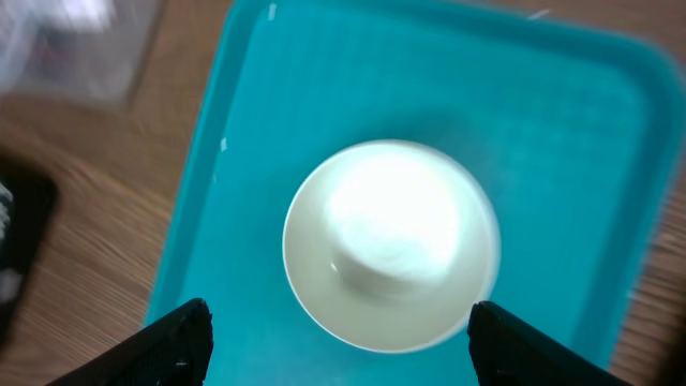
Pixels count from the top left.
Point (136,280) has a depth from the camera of 0.278 metres.
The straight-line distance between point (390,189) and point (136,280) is 0.215 metres.
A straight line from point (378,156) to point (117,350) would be 0.172 metres long.
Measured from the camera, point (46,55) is 0.287 metres away.
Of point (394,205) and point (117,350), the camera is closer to point (117,350).
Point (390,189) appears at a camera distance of 0.236 metres.
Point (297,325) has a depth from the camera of 0.255 metres.
